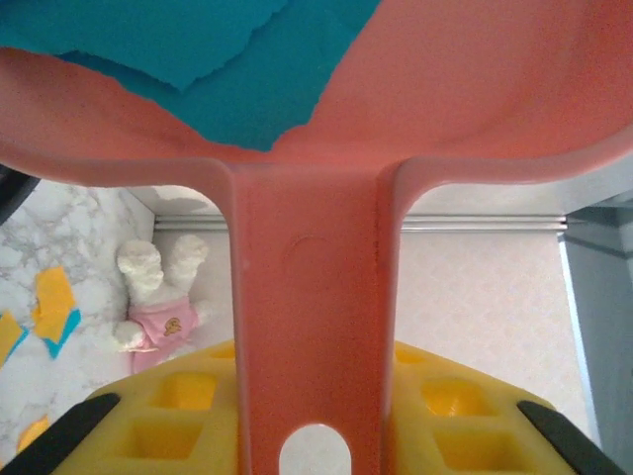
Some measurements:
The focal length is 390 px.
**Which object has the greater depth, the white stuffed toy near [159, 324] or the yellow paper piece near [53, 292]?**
white stuffed toy

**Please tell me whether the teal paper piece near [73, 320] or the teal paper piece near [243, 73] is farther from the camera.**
teal paper piece near [73, 320]

